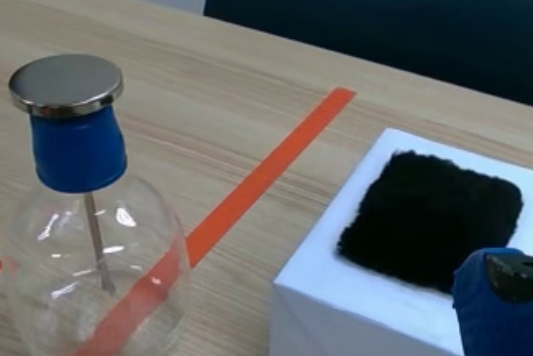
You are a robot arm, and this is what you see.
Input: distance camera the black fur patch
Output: 12.7 inches
